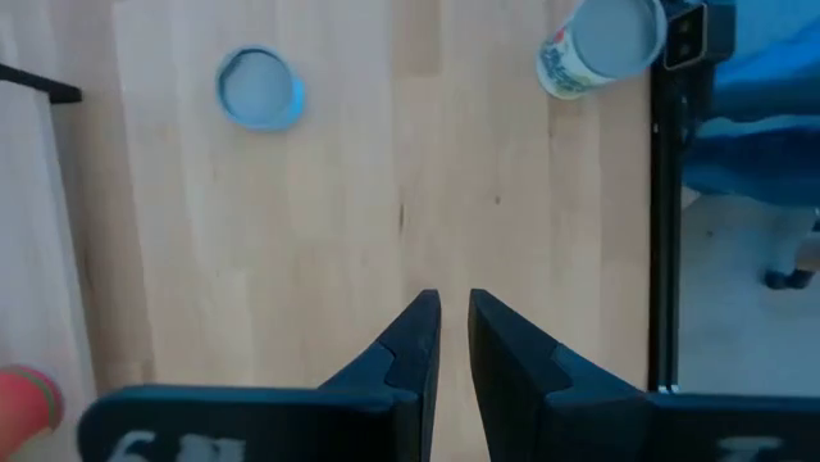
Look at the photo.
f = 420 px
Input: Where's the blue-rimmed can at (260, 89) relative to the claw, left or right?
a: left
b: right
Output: a: left
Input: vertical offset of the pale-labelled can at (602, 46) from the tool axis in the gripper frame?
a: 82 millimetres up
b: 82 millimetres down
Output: a: 82 millimetres up
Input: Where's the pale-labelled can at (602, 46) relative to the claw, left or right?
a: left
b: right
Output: b: right
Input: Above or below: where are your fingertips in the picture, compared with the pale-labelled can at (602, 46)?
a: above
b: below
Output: b: below
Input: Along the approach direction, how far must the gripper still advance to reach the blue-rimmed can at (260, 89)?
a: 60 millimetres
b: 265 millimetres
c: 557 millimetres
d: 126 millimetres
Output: b: 265 millimetres
